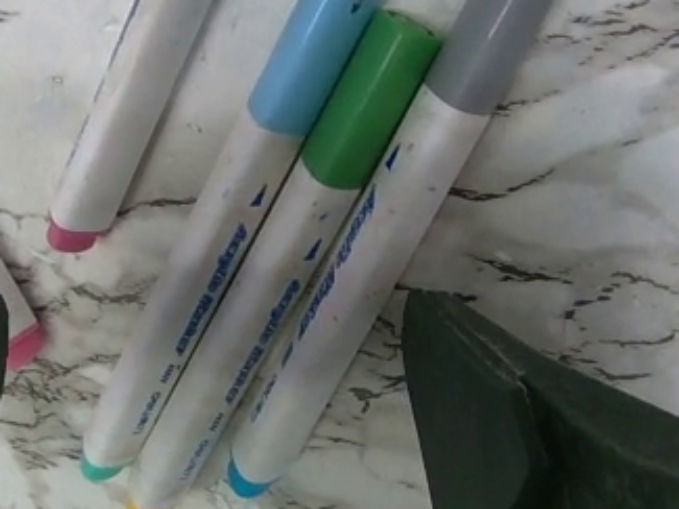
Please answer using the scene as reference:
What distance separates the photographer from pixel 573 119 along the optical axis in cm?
14.3

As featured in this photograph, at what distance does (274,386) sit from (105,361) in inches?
1.60

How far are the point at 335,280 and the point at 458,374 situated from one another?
0.144 feet

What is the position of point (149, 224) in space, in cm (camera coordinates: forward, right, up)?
(16.7, -3.9, 0.6)

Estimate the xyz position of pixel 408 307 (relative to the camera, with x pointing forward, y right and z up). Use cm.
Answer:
(15.3, 1.2, -1.0)

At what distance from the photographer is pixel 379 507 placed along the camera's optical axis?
178 millimetres

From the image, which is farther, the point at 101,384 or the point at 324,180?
the point at 101,384

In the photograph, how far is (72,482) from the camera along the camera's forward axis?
0.196 metres

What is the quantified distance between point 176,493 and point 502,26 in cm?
12.0

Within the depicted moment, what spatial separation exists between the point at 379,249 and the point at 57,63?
0.074 metres

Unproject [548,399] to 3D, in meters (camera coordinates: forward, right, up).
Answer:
(0.096, 0.023, -0.016)

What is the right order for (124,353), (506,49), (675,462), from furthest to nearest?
(124,353), (506,49), (675,462)

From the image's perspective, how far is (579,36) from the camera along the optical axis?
5.42 inches

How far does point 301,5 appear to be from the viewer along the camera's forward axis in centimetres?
14.0

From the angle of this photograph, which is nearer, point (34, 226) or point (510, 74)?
point (510, 74)

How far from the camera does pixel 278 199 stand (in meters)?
0.156

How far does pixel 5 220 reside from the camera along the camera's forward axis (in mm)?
174

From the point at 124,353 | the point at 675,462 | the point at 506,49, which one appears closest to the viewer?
the point at 675,462

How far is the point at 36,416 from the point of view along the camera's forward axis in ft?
0.626

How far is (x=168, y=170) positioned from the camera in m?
0.162

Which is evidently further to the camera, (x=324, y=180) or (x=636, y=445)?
(x=324, y=180)

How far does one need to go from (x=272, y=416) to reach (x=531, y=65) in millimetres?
85

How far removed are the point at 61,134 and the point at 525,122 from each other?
3.58 inches
